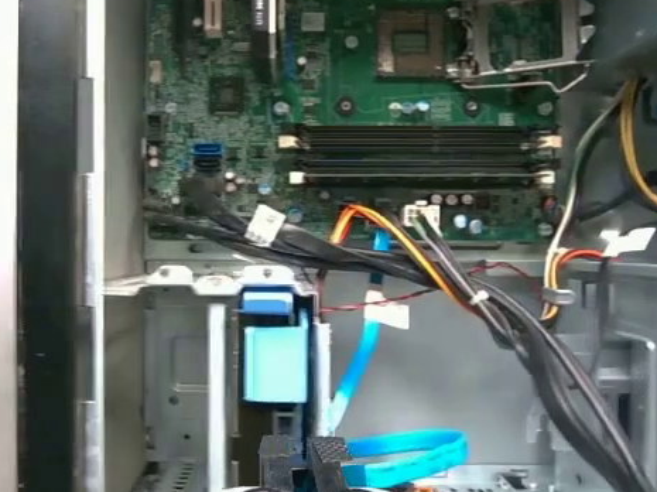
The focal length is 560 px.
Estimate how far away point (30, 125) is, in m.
0.181
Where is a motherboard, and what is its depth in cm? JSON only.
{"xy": [349, 51], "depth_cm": 33.5}
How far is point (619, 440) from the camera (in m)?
0.229
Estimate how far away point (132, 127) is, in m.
0.312
